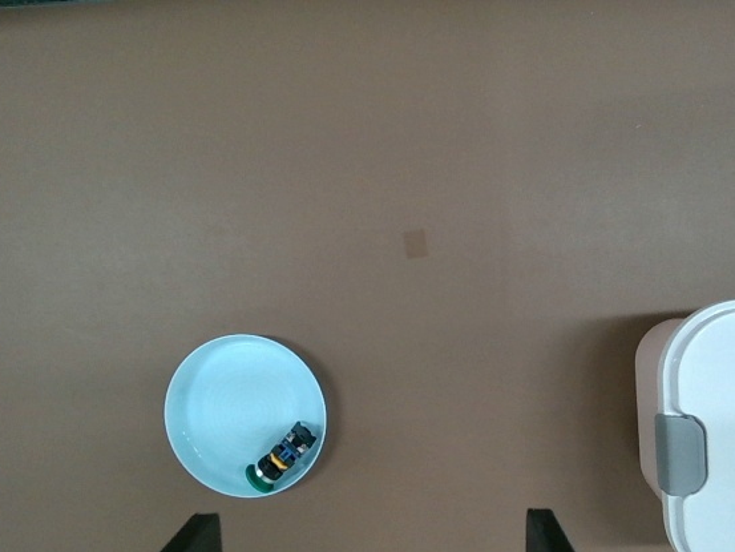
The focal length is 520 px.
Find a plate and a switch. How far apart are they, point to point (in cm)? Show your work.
Plate: pixel (221, 391), depth: about 58.7 cm
Switch: pixel (283, 456), depth: about 55.1 cm
Offset across the image: about 10.3 cm
Depth offset = 58.7 - 55.1 = 3.6 cm
Straight-line distance = sqrt(offset across the image^2 + depth offset^2) = sqrt(10.3^2 + 3.6^2) = 10.9 cm
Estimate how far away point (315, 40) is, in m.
0.559
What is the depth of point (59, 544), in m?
0.616
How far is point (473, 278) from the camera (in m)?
0.565
